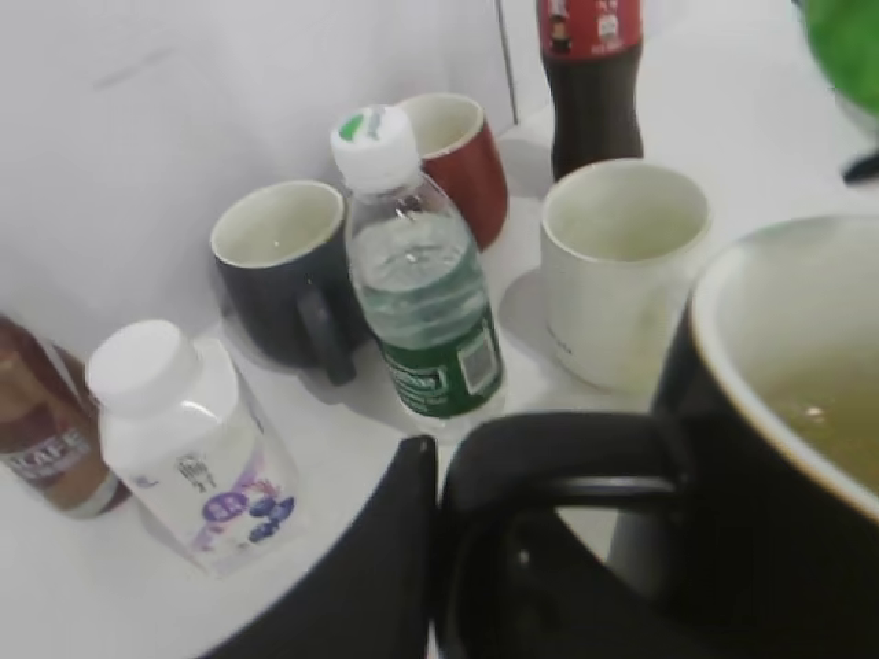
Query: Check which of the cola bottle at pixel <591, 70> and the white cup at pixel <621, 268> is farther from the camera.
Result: cola bottle
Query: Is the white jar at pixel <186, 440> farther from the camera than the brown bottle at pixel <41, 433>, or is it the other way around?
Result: brown bottle
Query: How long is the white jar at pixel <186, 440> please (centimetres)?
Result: 12.7
